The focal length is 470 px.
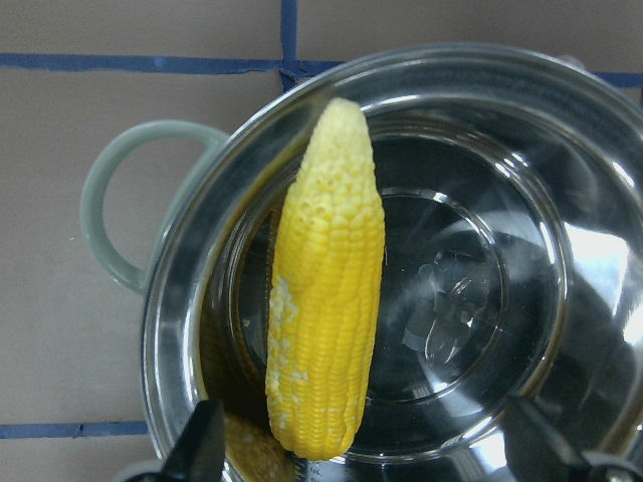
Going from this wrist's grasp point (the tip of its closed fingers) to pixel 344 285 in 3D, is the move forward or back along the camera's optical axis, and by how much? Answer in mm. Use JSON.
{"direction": "forward", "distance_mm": 22}

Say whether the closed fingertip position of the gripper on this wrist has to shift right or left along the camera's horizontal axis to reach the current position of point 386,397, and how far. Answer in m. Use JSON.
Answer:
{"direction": "right", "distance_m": 0.026}

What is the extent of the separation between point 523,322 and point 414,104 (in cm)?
16.4

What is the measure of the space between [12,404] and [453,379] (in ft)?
0.95

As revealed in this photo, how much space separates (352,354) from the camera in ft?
0.64

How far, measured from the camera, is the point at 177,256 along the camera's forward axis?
0.566ft

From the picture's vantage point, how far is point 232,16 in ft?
0.93

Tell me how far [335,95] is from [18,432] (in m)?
0.31

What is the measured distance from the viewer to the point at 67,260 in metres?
0.30

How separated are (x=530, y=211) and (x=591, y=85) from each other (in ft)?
0.30

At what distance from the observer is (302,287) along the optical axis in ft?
0.60

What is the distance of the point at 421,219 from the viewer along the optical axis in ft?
0.90

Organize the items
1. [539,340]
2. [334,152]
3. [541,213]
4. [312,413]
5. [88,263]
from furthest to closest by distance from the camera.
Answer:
1. [88,263]
2. [539,340]
3. [541,213]
4. [312,413]
5. [334,152]

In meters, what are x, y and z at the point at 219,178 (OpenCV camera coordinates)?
(-0.038, -0.024, 0.170)

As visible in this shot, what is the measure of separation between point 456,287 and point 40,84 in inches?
11.00

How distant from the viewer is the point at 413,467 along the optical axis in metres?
0.27

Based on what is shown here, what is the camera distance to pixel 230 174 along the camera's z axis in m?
0.17

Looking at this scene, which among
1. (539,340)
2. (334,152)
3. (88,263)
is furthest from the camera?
(88,263)

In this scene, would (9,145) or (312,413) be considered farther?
(9,145)

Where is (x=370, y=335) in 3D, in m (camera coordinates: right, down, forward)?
(0.020, 0.040, 0.201)

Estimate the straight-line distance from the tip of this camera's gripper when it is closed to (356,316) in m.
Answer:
0.04

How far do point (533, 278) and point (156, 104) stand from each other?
9.83 inches

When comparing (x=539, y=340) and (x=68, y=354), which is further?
(x=68, y=354)

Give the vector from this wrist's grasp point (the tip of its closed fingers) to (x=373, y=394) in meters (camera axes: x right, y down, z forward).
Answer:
(0.018, 0.036, 0.128)

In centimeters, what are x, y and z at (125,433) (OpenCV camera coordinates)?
(-13.5, 13.0, 31.6)

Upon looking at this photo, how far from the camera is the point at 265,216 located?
0.671 ft

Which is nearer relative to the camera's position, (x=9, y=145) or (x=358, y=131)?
(x=358, y=131)
